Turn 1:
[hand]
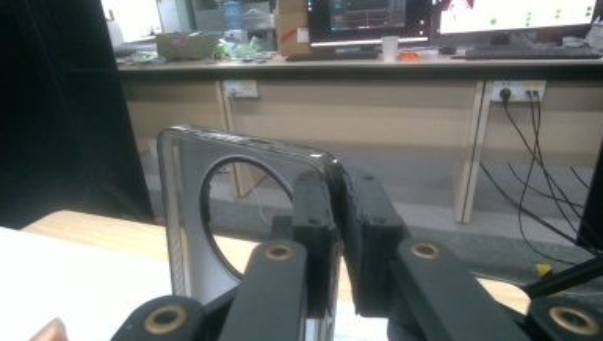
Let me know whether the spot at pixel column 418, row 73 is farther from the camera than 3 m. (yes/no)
No

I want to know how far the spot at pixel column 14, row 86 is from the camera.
Approx. 1.26 m

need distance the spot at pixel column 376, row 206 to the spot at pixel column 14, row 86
Approx. 1.63 m

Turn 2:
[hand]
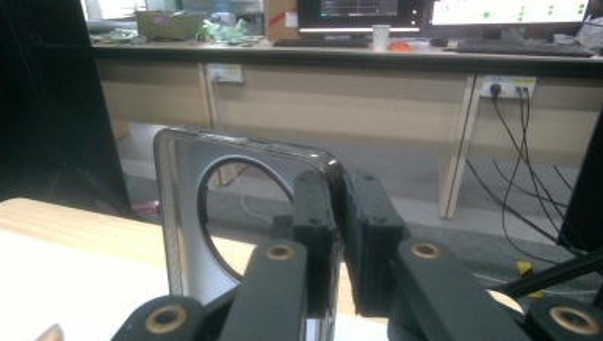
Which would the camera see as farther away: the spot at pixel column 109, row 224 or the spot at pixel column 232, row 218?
The spot at pixel column 232, row 218

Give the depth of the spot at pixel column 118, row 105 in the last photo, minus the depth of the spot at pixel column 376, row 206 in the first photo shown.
1.82 m

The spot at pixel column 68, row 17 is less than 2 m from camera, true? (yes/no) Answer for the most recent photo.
Yes

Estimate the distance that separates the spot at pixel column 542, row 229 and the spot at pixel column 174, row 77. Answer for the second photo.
Approx. 1.89 m

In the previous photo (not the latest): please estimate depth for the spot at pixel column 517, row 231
Approx. 1.55 m

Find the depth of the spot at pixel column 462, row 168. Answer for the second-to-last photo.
Approx. 1.54 m

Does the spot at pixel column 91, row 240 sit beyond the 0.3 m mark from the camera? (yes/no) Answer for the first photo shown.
Yes

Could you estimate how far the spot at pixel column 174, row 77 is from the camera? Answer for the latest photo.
Approx. 1.71 m

